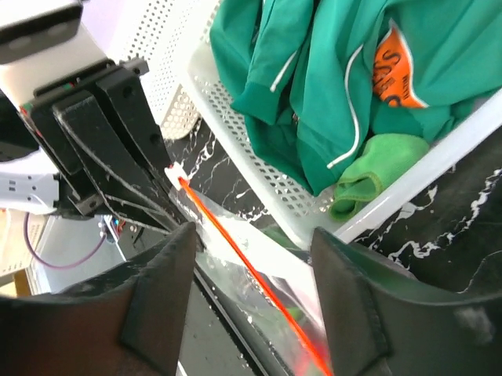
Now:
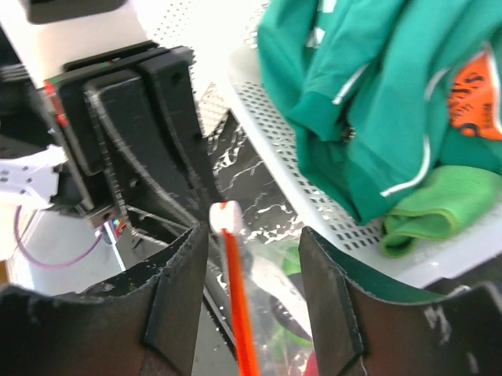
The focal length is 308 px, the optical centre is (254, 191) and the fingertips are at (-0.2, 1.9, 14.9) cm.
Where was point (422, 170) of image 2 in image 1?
[355, 141]
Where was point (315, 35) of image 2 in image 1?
[258, 32]
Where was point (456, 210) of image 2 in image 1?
[380, 173]
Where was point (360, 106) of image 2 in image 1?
[297, 91]
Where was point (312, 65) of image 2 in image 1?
[252, 59]
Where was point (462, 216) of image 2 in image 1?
[385, 177]
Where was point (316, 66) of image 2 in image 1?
[253, 60]
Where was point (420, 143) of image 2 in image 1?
[349, 118]
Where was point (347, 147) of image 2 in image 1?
[296, 128]
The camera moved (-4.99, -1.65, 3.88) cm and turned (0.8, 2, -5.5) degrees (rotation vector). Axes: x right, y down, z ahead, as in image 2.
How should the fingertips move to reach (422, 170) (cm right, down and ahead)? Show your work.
Same point in image 1: (355, 141)
Lens distortion: small
Corrected for the turn = (355, 141) rotated by (-0.8, -2, 5.5) degrees = (347, 155)
Parallax in x = 347 - 422 = -75 px
Pixels from centre = 347 - 254 = 93 px
Depth = (focal length * move right - pixels from centre * move ahead) / parallax = (308 * (-4.99) - 93 * 3.88) / (-75) = (-1536.92 - 360.84) / (-75) = -1897.76 / (-75) = 25.3 cm
Right of the camera ~ 14.0 cm
Down from the camera ~ -1.7 cm
From the fingertips = (right, down, depth) - fingertips = (14.0, -1.7, 25.3) - (-0.2, 1.9, 14.9) = (14.2, -3.6, 10.4) cm
Is that point where the fingertips would close? no
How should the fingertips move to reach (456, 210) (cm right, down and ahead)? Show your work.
Same point in image 1: (380, 173)
Lens distortion: small
Corrected for the turn = (380, 173) rotated by (-0.8, -2, 5.5) degrees = (369, 189)
Parallax in x = 369 - 456 = -87 px
Pixels from centre = 369 - 254 = 115 px
Depth = (focal length * move right - pixels from centre * move ahead) / parallax = (308 * (-4.99) - 115 * 3.88) / (-87) = (-1536.92 - 446.2) / (-87) = -1983.12 / (-87) = 22.8 cm
Right of the camera ~ 15.1 cm
Down from the camera ~ 1.4 cm
From the fingertips = (right, down, depth) - fingertips = (15.1, 1.4, 22.8) - (-0.2, 1.9, 14.9) = (15.3, -0.5, 7.9) cm
Is that point where the fingertips would close? no
